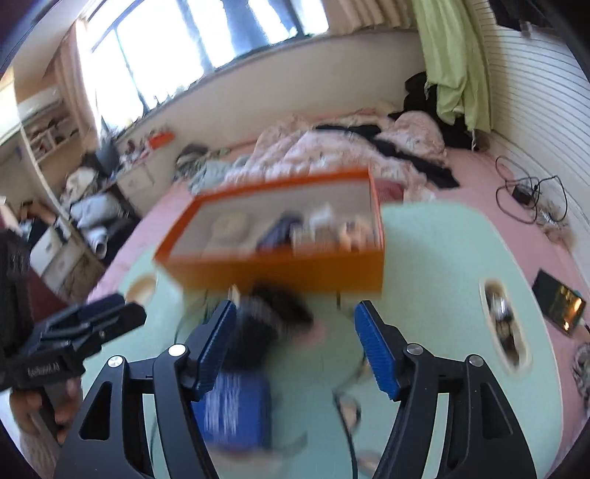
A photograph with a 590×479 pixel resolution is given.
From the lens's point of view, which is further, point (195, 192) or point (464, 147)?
point (195, 192)

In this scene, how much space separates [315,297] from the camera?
0.213 meters

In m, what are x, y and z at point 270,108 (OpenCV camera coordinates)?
(-0.148, -0.863, 1.217)

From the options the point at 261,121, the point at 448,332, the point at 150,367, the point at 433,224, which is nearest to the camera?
the point at 150,367

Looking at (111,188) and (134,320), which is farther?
(111,188)

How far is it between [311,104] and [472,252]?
130.3cm

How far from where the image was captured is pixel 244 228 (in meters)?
0.297

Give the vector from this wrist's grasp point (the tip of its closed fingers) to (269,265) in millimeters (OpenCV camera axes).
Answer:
(-21, -22, 55)

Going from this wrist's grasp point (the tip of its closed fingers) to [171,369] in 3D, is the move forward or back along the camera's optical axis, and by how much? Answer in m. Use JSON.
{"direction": "back", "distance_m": 0.071}

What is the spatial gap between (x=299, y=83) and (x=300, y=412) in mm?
1435

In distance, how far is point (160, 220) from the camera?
1.014 m

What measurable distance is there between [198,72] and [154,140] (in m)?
0.573

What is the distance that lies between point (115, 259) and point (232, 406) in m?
1.156

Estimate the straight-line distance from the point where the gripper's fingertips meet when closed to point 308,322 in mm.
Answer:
64

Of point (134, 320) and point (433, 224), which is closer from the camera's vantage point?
point (134, 320)

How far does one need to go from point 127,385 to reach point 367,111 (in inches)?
55.96

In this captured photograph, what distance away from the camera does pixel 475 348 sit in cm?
12.8

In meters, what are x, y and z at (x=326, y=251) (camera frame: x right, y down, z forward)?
(0.023, 0.003, 0.163)

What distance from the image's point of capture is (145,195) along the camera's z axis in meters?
1.330

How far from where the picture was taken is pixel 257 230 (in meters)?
0.303

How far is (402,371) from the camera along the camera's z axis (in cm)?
6.4

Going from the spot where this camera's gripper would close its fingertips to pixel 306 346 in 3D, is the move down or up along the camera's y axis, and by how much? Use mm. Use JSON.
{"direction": "down", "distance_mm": 48}

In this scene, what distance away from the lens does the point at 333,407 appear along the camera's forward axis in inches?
5.35

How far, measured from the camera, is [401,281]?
0.200m

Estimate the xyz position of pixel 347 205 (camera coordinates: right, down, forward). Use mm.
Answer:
(63, -49, 261)

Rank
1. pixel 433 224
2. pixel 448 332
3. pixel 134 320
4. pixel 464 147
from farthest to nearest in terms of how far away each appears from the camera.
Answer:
pixel 464 147 > pixel 433 224 > pixel 448 332 > pixel 134 320

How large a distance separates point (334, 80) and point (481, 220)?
4.047ft
